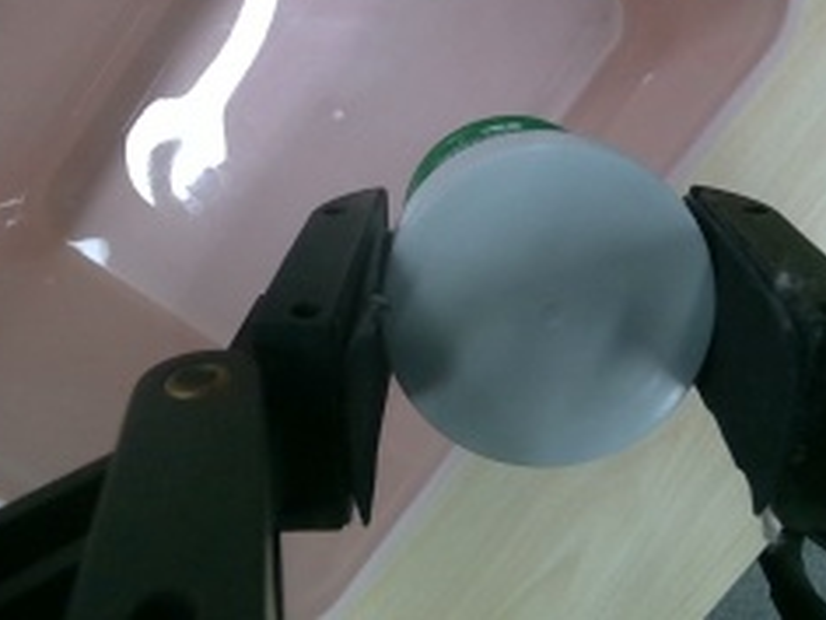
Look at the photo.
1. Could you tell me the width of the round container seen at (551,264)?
40 millimetres
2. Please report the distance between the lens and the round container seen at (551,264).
90 millimetres
